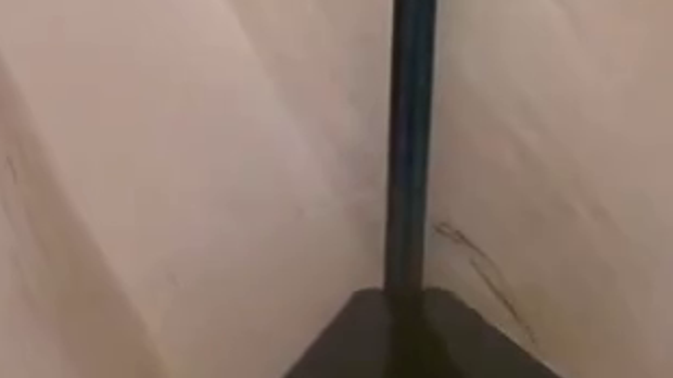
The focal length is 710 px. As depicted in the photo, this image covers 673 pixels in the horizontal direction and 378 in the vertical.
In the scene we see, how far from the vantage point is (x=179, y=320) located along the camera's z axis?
118 mm

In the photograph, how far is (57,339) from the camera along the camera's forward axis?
0.402 ft

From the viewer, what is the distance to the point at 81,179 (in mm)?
121

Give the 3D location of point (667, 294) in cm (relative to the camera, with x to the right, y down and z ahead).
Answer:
(5.0, 1.6, 10.5)

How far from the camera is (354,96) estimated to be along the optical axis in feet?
0.367

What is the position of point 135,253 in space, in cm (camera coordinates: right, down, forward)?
(-3.4, 1.1, 12.0)

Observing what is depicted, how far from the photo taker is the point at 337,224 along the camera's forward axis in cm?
11.4

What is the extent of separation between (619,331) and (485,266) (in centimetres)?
2.2

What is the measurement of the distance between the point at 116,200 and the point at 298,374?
59mm

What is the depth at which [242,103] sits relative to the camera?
0.116 meters

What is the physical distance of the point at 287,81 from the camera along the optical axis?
115 mm

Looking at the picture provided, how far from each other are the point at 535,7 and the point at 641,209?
35mm

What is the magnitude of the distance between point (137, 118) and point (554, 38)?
6.9 centimetres

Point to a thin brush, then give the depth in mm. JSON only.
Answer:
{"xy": [407, 64], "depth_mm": 106}

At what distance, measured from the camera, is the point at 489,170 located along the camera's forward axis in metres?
0.109
